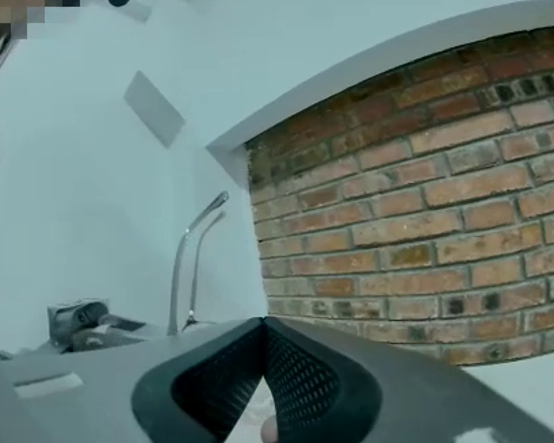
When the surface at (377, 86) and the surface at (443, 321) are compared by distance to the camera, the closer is the surface at (443, 321).
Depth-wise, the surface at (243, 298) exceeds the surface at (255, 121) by 3.5 inches.
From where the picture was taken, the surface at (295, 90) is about 16.5 inches away.
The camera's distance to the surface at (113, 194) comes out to 18.4 inches.
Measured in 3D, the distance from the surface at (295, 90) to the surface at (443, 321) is 24.1 inches.
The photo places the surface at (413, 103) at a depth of 15.7 inches.
